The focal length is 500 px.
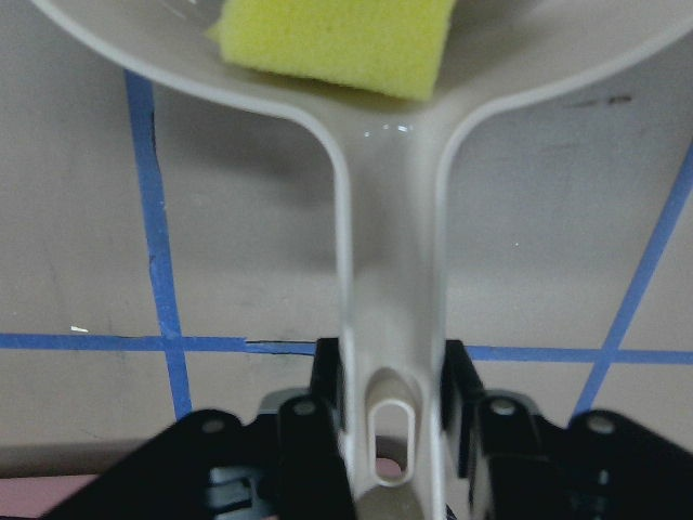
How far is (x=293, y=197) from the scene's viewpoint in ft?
0.718

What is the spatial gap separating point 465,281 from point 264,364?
111 mm

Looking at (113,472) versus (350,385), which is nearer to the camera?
(113,472)

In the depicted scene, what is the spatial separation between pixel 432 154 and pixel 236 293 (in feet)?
0.413

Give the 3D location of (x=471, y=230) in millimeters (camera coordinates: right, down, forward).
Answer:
(56, -13, 232)

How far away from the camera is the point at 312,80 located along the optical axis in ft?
0.499

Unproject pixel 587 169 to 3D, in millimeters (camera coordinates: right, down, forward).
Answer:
(104, -39, 221)

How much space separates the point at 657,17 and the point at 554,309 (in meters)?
0.153

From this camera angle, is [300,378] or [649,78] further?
[300,378]

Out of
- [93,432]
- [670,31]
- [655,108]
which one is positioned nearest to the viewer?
[670,31]

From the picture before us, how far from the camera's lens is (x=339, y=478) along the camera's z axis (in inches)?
3.28

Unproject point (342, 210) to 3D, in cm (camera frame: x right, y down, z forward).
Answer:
(-0.3, -1.5, 15.2)

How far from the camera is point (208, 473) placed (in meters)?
0.093

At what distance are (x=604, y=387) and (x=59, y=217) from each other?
293mm

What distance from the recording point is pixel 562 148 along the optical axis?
21.6 centimetres

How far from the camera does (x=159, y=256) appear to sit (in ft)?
0.750

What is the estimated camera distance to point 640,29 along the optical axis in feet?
0.442

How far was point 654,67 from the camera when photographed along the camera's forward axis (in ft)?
0.667

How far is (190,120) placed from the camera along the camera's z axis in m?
0.202

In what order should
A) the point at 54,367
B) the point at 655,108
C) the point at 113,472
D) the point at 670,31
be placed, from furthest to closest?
the point at 54,367 > the point at 655,108 > the point at 670,31 > the point at 113,472

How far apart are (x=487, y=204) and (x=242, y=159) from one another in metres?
0.110

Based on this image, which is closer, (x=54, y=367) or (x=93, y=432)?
(x=54, y=367)

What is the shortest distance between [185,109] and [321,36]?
0.088 meters
